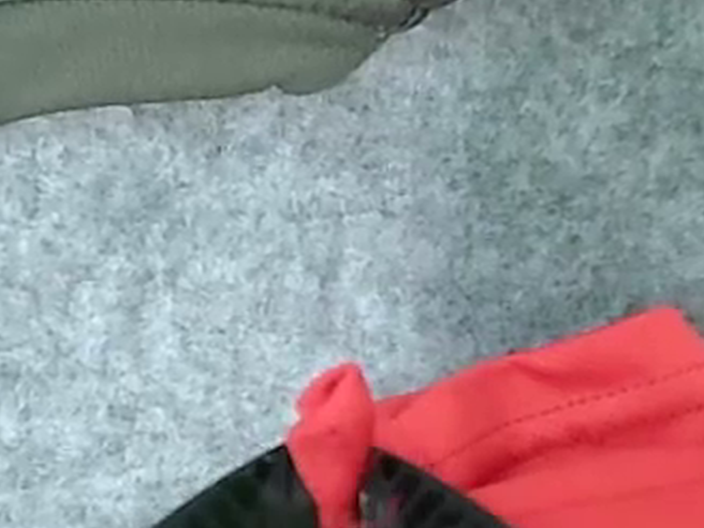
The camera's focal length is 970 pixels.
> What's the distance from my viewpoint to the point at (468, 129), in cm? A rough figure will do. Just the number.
17
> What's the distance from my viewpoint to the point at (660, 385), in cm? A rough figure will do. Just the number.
17
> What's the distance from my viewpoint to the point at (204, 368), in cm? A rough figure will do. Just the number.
18
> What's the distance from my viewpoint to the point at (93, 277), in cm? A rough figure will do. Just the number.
18
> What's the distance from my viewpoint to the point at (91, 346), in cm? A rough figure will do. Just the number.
18
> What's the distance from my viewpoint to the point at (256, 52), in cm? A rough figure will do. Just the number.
16
